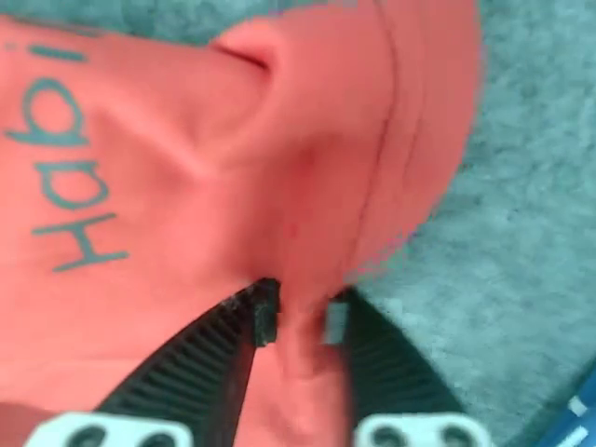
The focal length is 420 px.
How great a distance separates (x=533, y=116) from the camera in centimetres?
9.1

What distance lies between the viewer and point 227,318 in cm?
11.0

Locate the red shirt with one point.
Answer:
(186,168)

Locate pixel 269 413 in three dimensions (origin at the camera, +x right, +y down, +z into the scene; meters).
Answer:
(-0.013, 0.066, 0.147)

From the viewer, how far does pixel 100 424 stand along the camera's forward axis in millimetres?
71

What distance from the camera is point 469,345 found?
12.8 centimetres

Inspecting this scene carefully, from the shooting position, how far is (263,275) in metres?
0.13

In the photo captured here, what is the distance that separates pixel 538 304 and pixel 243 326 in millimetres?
82

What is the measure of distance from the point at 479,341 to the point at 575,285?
1.22 inches

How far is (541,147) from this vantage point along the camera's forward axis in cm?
9.5

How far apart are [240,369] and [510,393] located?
0.09 metres

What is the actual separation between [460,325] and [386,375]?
4.4 centimetres

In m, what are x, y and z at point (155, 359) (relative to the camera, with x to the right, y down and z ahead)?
(-0.033, 0.029, 0.091)

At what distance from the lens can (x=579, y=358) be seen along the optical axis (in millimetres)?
129

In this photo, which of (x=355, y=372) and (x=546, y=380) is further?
(x=546, y=380)

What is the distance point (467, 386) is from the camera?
138 millimetres

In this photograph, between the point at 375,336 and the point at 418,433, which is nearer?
the point at 418,433

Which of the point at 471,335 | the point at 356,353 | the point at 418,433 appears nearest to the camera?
the point at 418,433
